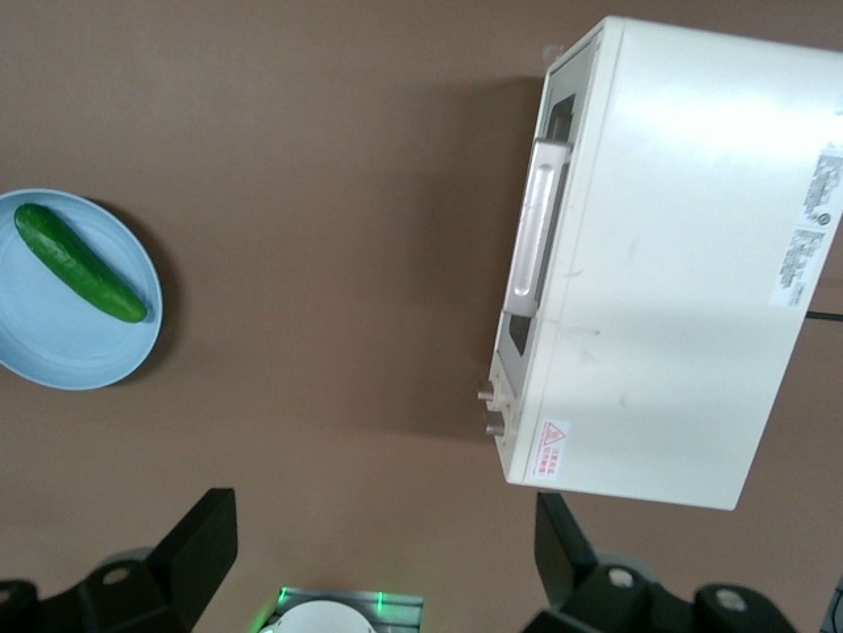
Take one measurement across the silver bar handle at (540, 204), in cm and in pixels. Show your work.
Actual span ~ 12.9 cm
Edge pixels: (519, 314), (553, 143)
Span in pixels = sqrt((553 - 519)**2 + (314 - 143)**2) = 174 px
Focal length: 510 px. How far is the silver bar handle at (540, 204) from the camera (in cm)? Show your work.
Depth = focal length * actual span / span in pixels = 510 * 12.9 / 174 = 37.8 cm
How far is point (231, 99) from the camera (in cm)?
52.9
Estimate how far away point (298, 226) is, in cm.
56.6
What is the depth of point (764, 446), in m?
0.65
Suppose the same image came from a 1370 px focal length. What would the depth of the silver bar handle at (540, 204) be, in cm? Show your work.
Depth = focal length * actual span / span in pixels = 1370 * 12.9 / 174 = 101.6 cm
